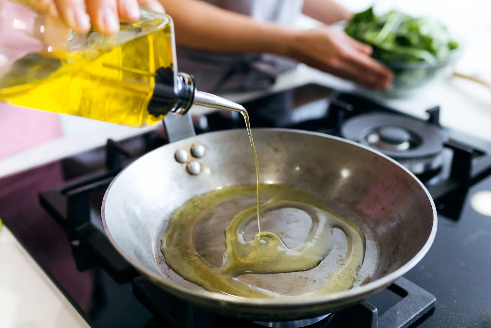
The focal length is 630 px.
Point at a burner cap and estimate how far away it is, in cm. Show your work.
Pixel: (398, 139)
Edges: (345, 121), (441, 153)
Size in pixels = sqrt((441 - 345)^2 + (153 - 121)^2) = 101 px
Physical size ≈ 11.5 cm
Depth = focal length * physical size / size in pixels = 630 * 11.5 / 101 = 71.7 cm
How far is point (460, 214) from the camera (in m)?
0.627
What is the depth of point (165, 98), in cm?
51.0
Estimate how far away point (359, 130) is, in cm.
73.7
